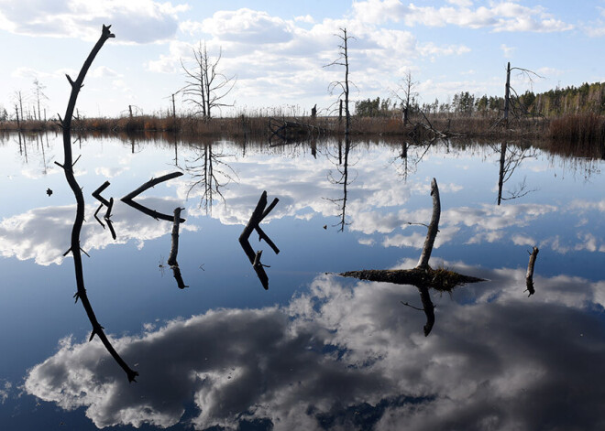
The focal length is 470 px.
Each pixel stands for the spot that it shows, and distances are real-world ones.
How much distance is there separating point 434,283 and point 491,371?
219 centimetres

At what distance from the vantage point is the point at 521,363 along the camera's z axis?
4.38m

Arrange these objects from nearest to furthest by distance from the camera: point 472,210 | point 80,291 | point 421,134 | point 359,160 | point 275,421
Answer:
point 275,421 → point 80,291 → point 472,210 → point 359,160 → point 421,134

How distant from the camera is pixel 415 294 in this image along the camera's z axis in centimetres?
608

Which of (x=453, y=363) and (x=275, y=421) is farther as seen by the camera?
(x=453, y=363)

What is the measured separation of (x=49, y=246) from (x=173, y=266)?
271 centimetres

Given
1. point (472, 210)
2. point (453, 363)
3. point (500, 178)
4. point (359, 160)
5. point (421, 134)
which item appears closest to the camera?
point (453, 363)

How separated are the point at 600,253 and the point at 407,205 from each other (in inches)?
182

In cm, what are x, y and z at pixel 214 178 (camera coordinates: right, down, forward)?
(-295, -122, 1558)

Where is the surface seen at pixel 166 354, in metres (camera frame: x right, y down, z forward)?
(-1.33, 1.36, 4.57)

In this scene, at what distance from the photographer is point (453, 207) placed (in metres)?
11.6

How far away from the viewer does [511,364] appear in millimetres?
4359

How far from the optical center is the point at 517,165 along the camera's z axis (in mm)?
19250

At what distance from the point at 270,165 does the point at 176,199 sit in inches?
288

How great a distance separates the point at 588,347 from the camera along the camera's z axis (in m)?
4.72

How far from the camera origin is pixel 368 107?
260ft

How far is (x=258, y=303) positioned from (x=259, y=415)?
226cm

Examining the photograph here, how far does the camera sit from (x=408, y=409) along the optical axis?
3670mm

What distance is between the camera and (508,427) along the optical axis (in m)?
3.47

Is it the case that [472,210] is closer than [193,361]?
No

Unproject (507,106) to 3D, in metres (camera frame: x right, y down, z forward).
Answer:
(12.09, -6.44, 27.55)

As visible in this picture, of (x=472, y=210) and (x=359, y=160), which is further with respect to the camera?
(x=359, y=160)

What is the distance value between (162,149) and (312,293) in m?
22.1
